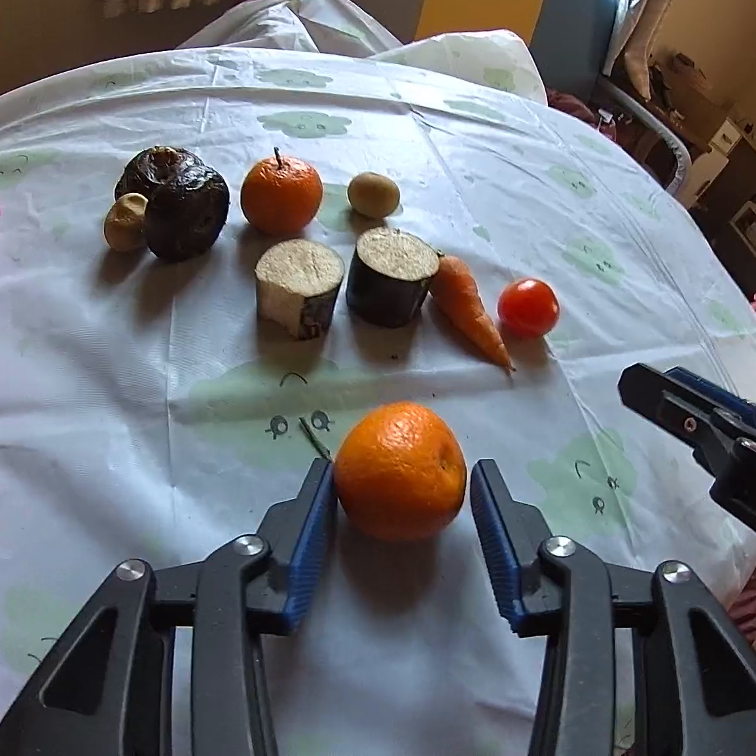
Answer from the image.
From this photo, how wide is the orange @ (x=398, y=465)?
To grasp the orange @ (x=398, y=465), the gripper must open about 1.4 inches.
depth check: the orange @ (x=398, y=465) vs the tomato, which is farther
Out of the orange @ (x=398, y=465) and the tomato, the one further from the camera is the tomato.
